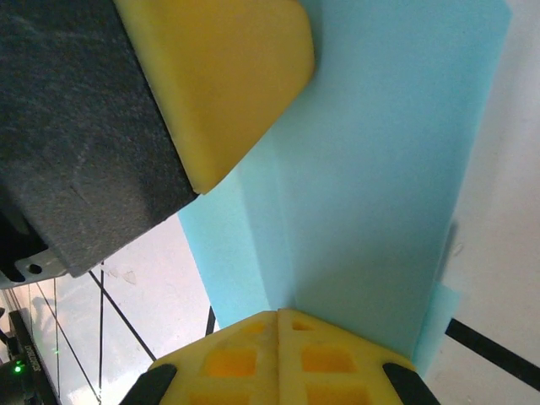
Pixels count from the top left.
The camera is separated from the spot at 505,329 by 0.058 m.
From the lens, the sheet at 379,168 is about 0.069 m away.
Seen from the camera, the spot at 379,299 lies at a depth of 0.074 m.
